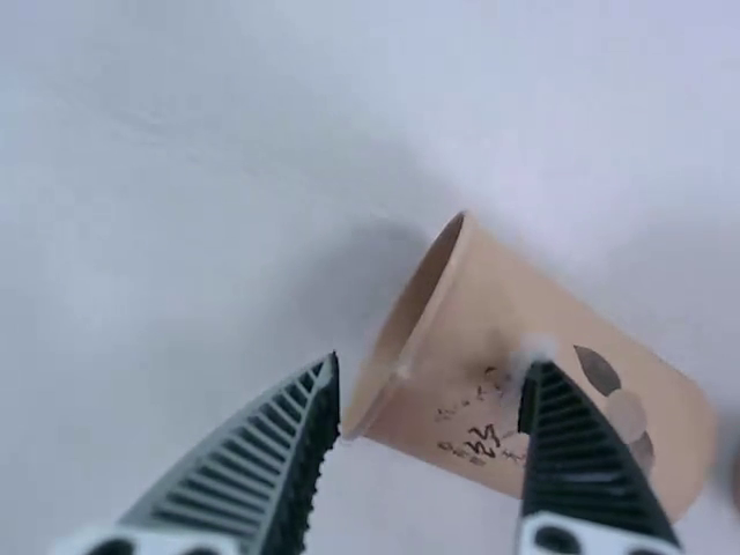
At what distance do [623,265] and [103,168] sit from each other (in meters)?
0.190

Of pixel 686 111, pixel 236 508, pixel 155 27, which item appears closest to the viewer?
pixel 236 508

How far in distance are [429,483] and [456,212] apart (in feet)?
0.324

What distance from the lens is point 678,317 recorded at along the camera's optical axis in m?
0.170

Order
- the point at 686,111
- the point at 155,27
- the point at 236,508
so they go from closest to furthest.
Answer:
the point at 236,508, the point at 686,111, the point at 155,27

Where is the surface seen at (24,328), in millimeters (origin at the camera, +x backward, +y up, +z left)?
(-213, -20, 141)

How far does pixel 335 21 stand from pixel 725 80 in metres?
0.125

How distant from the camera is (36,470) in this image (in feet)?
0.721

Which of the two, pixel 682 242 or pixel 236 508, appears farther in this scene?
pixel 682 242

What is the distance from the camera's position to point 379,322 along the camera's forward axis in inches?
7.41

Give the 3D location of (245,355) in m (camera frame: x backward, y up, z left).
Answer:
(-0.198, -0.029, 0.048)

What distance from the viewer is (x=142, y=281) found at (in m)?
0.201

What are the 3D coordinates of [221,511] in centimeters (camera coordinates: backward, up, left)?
(-8.3, -3.7, 2.4)

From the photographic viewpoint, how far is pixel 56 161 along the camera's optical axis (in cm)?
20.2

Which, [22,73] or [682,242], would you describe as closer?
[682,242]

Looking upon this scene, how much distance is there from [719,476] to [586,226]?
0.095 m

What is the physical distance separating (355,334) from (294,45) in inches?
4.07

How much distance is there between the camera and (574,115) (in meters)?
0.169

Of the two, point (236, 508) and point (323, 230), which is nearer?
point (236, 508)

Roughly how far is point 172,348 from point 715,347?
191 mm

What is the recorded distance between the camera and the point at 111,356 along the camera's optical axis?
0.207 metres

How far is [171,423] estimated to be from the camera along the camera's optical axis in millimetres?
206

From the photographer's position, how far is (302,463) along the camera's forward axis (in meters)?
0.097
